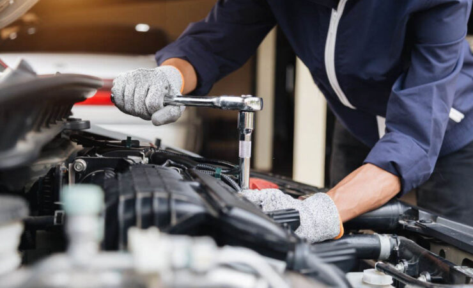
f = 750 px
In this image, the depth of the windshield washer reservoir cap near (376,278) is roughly 1.19 meters.
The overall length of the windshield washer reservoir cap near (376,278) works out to 0.05 meters.
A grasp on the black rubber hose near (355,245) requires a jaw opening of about 0.04 meters.
